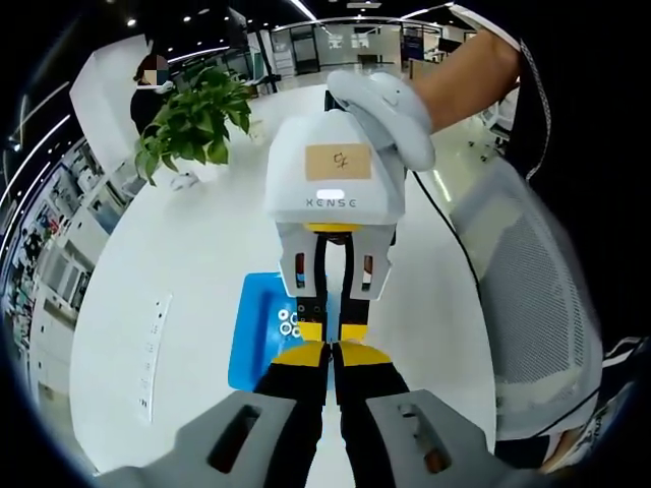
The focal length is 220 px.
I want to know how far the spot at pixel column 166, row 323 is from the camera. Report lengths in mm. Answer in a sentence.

From where the picture was taken, the spot at pixel column 166, row 323 is about 309 mm away.

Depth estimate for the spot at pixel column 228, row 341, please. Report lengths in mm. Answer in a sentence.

In this image, the depth of the spot at pixel column 228, row 341 is roughly 288 mm.

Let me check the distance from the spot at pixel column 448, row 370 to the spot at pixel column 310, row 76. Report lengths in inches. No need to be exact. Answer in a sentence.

As the crow flies, the spot at pixel column 448, row 370 to the spot at pixel column 310, row 76 is 228 in.

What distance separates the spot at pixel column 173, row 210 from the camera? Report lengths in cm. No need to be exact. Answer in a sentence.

The depth of the spot at pixel column 173, row 210 is 53 cm.

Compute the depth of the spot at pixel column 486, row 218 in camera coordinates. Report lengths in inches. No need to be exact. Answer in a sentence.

Relative to the camera, the spot at pixel column 486, row 218 sits at a depth of 13 in.

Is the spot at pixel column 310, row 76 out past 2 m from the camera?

yes

